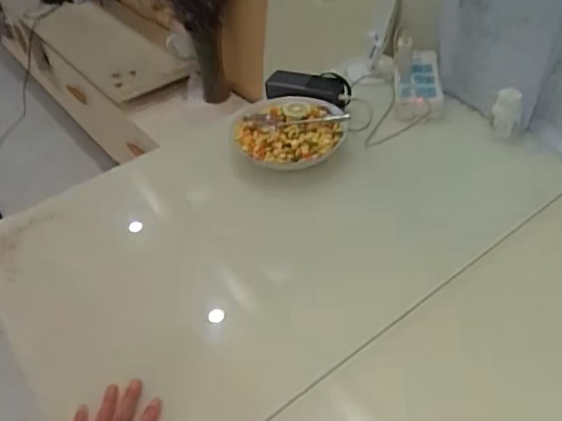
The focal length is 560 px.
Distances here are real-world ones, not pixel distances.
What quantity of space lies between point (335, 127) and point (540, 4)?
33.9 cm

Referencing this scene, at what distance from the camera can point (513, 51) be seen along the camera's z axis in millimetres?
832

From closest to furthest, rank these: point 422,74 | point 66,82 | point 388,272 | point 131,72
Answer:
point 422,74 → point 388,272 → point 131,72 → point 66,82

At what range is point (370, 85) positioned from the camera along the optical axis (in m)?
1.051

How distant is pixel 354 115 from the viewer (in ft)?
3.001

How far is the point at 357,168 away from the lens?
909 mm

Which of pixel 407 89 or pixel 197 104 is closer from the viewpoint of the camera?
pixel 407 89

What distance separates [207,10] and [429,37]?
56.90 inches

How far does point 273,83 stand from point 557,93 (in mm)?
474

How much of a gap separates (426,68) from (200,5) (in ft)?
4.974

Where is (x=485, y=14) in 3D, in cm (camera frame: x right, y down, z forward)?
(30.0, -28.7, 80.9)

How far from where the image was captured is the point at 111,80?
211.5 cm

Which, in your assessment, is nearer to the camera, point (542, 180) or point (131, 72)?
point (542, 180)

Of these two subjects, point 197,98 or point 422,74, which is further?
point 197,98

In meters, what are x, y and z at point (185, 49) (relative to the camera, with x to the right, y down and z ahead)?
(-0.417, -0.707, 2.468)

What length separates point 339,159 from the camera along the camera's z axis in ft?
2.923

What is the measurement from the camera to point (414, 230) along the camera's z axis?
3.525 feet

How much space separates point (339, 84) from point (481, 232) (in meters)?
0.368

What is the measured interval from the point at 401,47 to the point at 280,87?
9.07 inches

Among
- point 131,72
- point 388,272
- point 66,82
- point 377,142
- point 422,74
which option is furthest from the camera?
point 66,82

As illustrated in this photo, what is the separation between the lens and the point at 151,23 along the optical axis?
2.664 meters

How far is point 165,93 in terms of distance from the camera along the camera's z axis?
2.122 metres

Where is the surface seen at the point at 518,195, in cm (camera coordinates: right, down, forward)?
(39.3, -2.5, 91.0)
